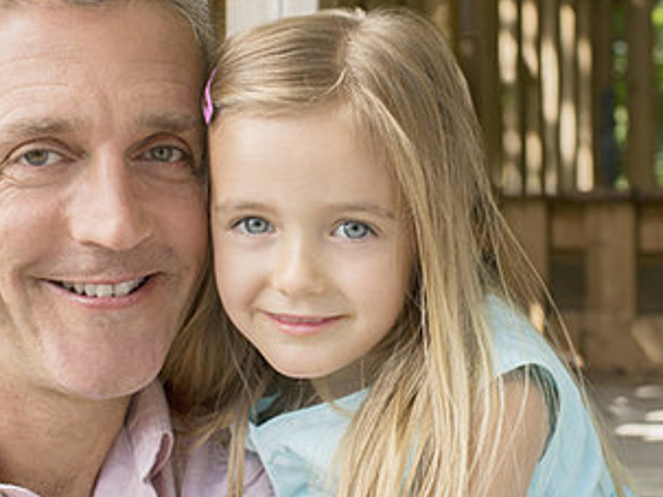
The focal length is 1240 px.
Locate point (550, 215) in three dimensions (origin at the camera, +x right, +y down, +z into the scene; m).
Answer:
(0.92, -0.14, 5.20)

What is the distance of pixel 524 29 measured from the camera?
5.28m

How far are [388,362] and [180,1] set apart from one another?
53 cm

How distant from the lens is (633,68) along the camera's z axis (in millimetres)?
5715

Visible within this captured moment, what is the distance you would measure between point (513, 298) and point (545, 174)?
12.7 feet

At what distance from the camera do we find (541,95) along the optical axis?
542 cm

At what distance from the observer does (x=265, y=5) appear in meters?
2.11

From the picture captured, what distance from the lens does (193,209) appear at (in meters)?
1.56

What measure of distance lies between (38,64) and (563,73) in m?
4.55

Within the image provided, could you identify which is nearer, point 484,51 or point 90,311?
point 90,311

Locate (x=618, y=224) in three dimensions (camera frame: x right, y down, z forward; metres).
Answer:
(1.18, -0.10, 5.09)

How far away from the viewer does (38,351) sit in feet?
4.83

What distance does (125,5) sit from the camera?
151 cm

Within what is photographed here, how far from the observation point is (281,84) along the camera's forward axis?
4.89 feet

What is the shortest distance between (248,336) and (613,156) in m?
4.84

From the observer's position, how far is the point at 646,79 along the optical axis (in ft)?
18.7

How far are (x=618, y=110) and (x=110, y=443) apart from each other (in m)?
6.19

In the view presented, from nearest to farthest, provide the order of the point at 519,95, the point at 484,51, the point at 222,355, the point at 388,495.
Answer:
the point at 388,495
the point at 222,355
the point at 484,51
the point at 519,95

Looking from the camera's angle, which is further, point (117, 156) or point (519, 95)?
point (519, 95)

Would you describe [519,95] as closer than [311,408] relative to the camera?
No

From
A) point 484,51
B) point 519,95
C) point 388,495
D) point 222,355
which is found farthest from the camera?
point 519,95

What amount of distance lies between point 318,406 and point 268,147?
0.35 metres

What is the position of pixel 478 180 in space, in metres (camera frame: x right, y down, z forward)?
(0.19, -0.09, 1.61)
